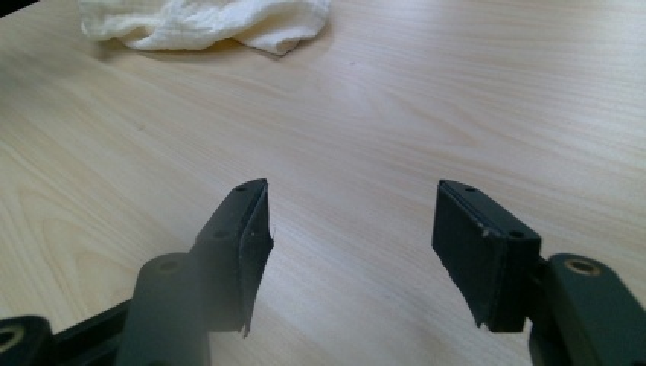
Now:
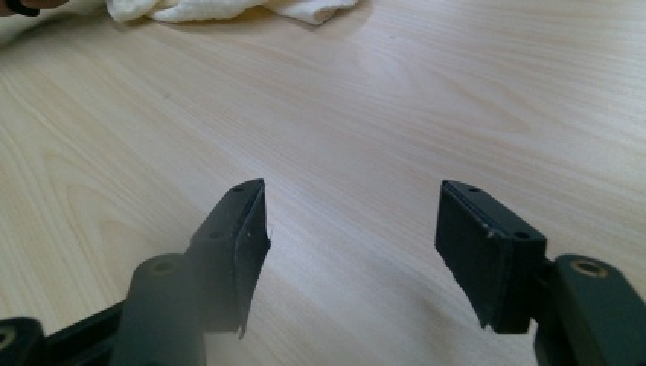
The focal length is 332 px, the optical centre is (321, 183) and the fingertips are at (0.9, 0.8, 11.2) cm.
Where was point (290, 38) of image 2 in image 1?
[256, 68]
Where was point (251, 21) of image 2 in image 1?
[220, 51]
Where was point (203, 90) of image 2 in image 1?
[175, 120]
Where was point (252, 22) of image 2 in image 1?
[220, 52]
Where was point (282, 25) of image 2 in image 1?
[249, 55]
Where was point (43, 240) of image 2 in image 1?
[17, 274]
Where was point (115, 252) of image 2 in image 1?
[90, 281]
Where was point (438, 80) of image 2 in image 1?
[393, 101]
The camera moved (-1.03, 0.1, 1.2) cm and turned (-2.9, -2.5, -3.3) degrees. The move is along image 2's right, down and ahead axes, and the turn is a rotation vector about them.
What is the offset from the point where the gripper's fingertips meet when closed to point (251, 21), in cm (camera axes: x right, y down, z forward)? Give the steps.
In image 1: (220, 51)
Lens distortion: small
Without the rotation = (220, 51) rotated by (2.9, 2.5, 3.3) degrees = (242, 28)
Disparity in x = 242 - 251 = -9 px, too small to triangulate
Depth by eye ~ 27.1 cm
Right of the camera ~ -5.8 cm
Down from the camera ~ -13.4 cm
Offset = (right, down, depth) - fingertips = (-5.8, -13.4, 27.1) - (0.9, 0.8, 11.2) = (-6.7, -14.2, 15.9) cm
Between the fingers? no
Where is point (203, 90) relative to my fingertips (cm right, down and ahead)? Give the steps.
In image 1: (175, 120)
Lens distortion: small
Without the rotation = (175, 120) rotated by (2.9, 2.5, 3.3) degrees = (195, 96)
Disparity in x = 195 - 203 = -8 px, too small to triangulate
Depth by eye ~ 22.4 cm
Right of the camera = (x - centre x) * depth / focal length = (203 - 321) * 22.4 / 332 = -8.0 cm
Down from the camera = (y - centre y) * depth / focal length = (90 - 183) * 22.4 / 332 = -6.3 cm
Offset = (right, down, depth) - fingertips = (-8.0, -6.3, 22.4) - (0.9, 0.8, 11.2) = (-8.9, -7.1, 11.2) cm
Between the fingers? no
